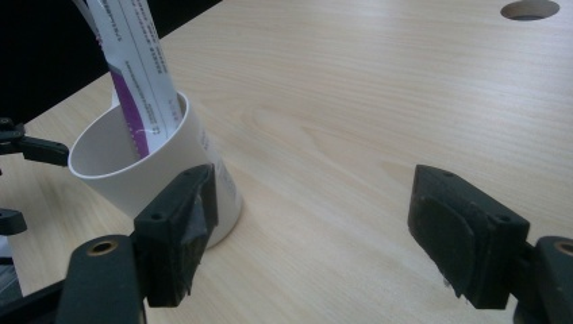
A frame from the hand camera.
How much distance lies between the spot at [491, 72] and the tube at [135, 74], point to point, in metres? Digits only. 0.285
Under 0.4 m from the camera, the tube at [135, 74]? yes
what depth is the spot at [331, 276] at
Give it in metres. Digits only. 0.180
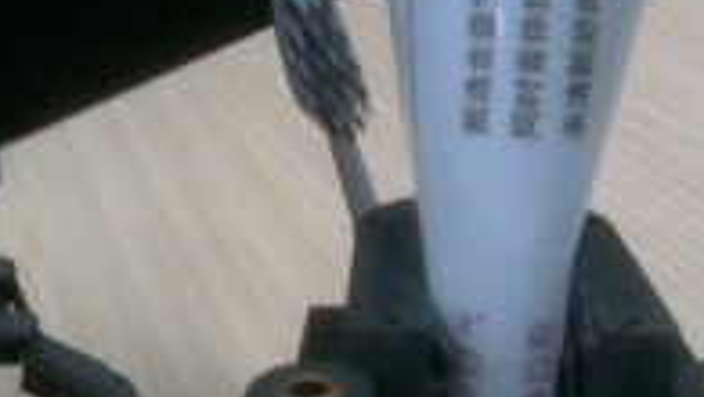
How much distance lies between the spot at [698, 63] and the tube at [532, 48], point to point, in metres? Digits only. 0.353
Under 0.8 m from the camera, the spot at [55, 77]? yes
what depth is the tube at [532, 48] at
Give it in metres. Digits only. 0.066
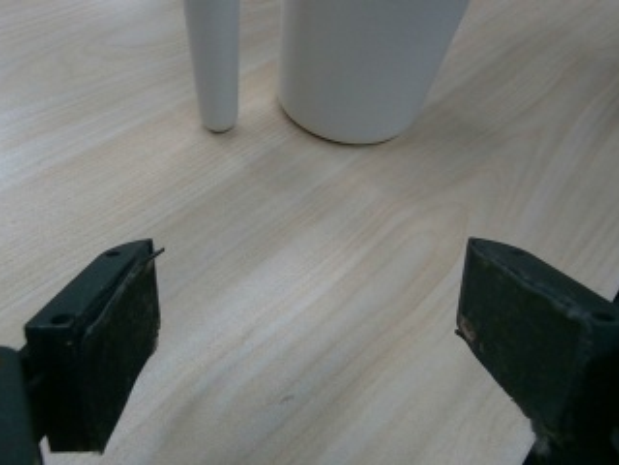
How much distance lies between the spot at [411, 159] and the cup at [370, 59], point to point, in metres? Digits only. 0.054
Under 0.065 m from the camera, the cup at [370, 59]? no
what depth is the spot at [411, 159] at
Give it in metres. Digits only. 0.198
